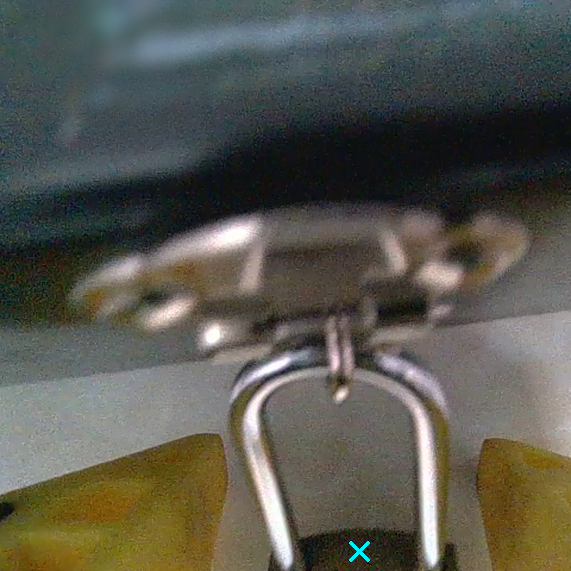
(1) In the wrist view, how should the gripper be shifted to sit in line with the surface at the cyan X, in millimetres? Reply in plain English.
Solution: Shift it 1 millimetre right and 11 millimetres down.
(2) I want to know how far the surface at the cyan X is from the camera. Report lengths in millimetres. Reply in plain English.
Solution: Depth: 87 millimetres.
